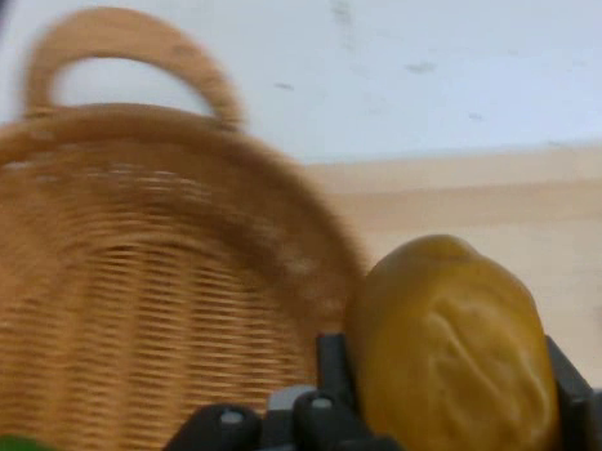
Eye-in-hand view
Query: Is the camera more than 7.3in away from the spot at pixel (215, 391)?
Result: Yes
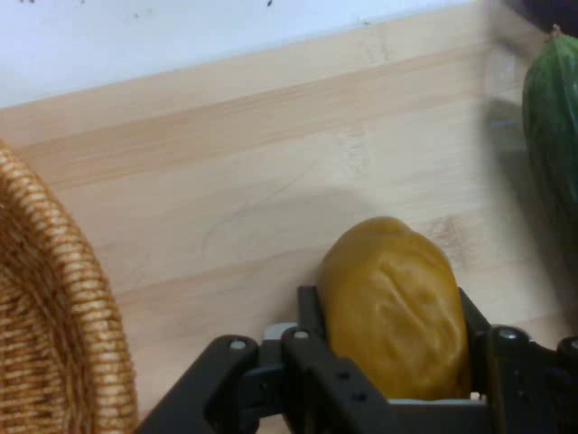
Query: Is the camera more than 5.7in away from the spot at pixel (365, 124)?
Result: Yes
